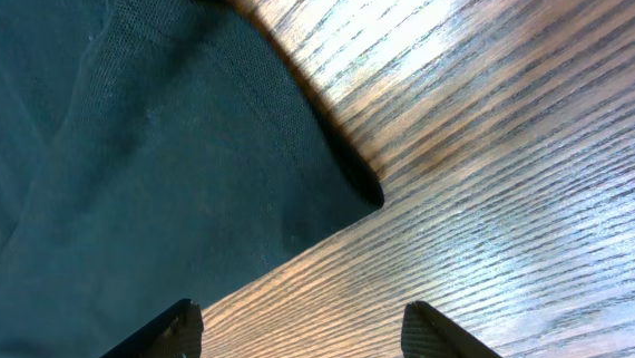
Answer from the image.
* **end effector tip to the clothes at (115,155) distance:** 12 centimeters
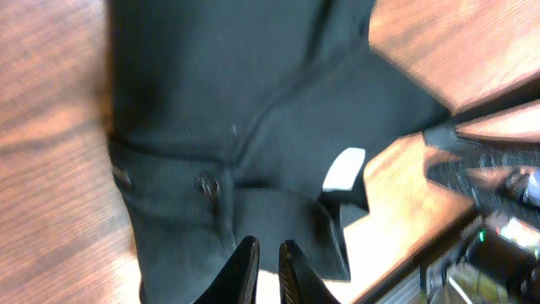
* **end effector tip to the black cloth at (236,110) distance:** 12 centimeters
